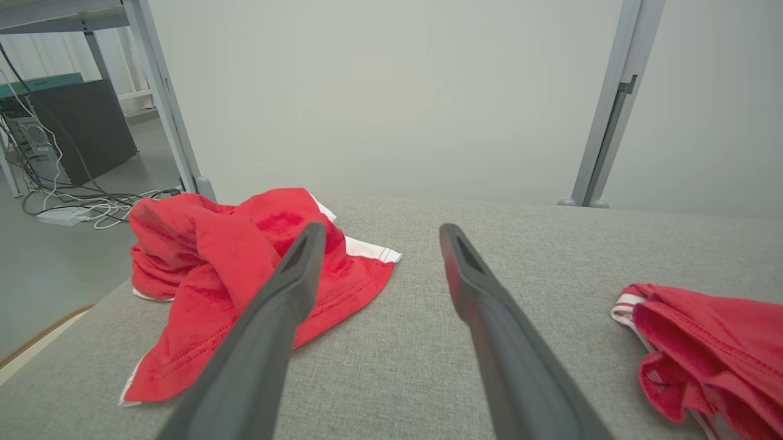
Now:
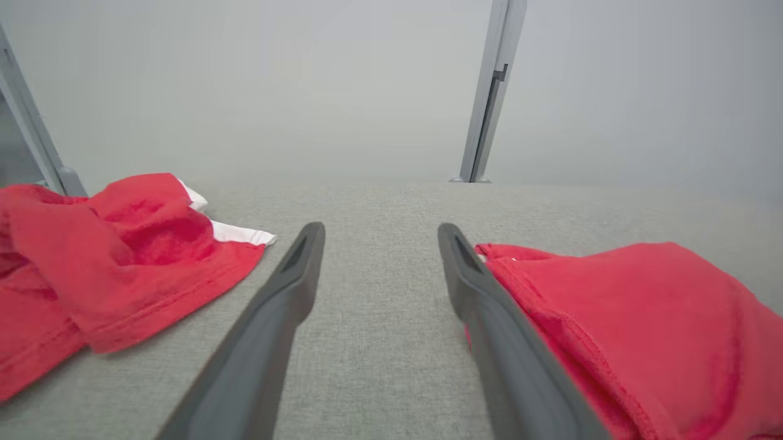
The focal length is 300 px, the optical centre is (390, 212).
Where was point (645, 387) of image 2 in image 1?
out of view
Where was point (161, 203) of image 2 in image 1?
[299, 215]
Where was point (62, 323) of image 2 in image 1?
[230, 322]
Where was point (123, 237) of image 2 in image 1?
[275, 246]
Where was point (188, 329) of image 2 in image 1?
[332, 341]
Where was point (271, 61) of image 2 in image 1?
[381, 83]
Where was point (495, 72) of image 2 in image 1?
[621, 84]
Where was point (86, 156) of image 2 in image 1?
[220, 167]
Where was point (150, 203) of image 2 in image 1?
[289, 215]
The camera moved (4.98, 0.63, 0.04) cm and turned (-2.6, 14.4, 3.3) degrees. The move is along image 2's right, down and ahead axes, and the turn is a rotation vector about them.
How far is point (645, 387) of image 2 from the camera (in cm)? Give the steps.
In image 1: out of view, so can't triangulate
Estimated depth ≈ 14.0 cm
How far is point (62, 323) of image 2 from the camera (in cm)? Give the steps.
In image 1: (230, 322)
Lens distortion: too large to triangulate
Estimated depth ≈ 17.3 cm
